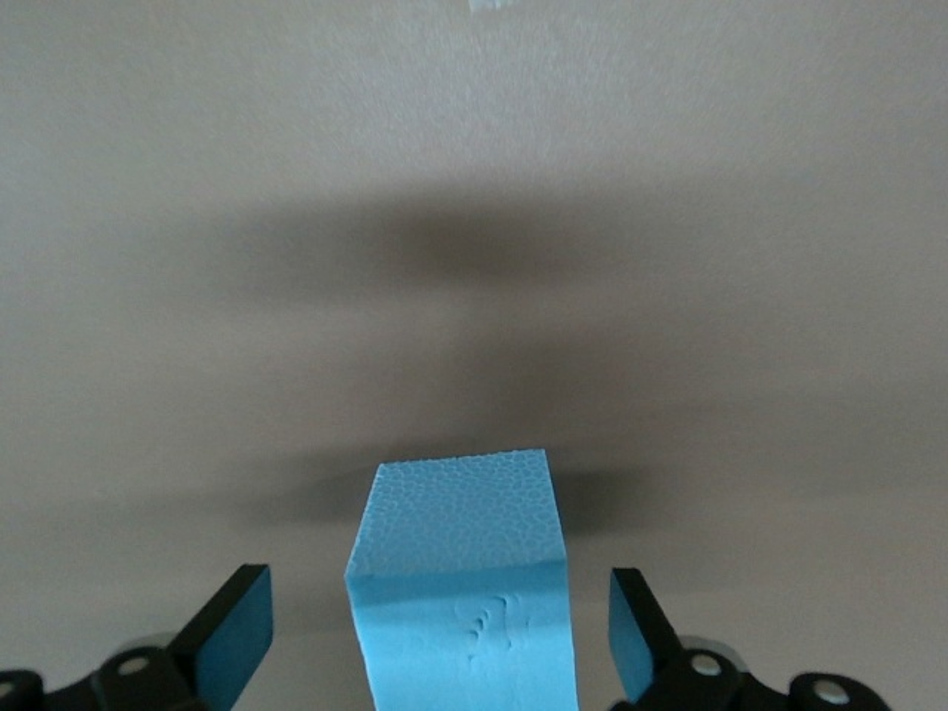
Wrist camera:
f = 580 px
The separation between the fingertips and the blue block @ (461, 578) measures 3 centimeters.
